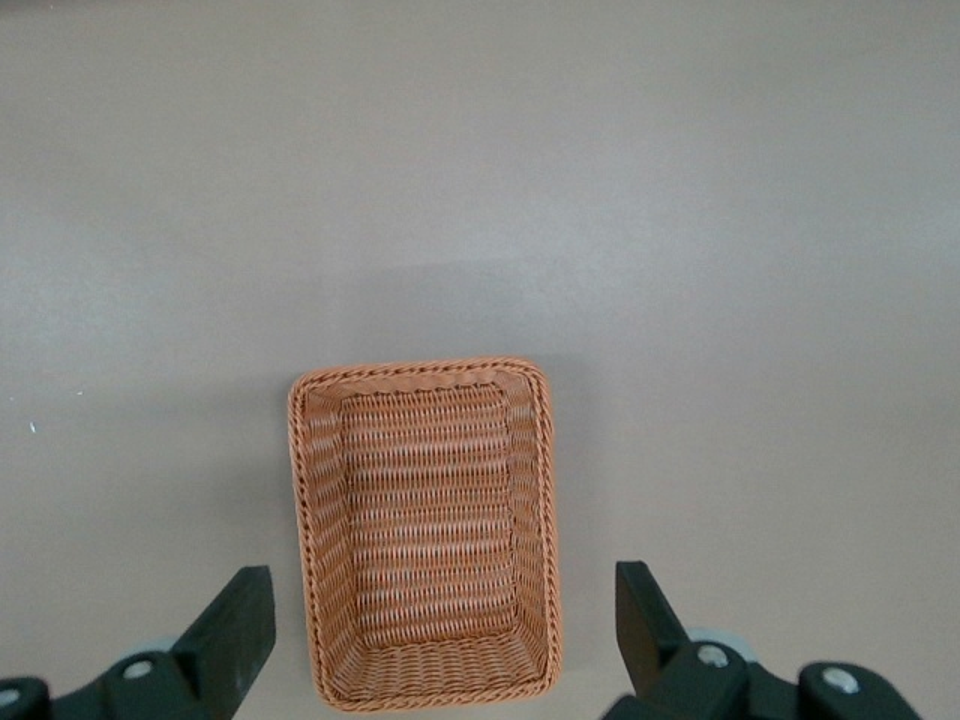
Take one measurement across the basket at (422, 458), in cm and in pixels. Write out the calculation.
Physical size ≈ 24.5 cm
Edge pixels: (300, 542), (554, 527)
Apparent size = √((554 - 300)² + (542 - 527)²) = 254 px
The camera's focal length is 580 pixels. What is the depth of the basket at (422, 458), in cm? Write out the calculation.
Distance = focal length × physical size / apparent size = 580 × 24.5 / 254 = 55.9 cm
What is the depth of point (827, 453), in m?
0.62
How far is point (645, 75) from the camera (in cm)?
58.1
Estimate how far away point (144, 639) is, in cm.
61.1
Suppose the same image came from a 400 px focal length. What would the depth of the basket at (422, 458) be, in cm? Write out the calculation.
Distance = focal length × physical size / apparent size = 400 × 24.5 / 254 = 38.6 cm
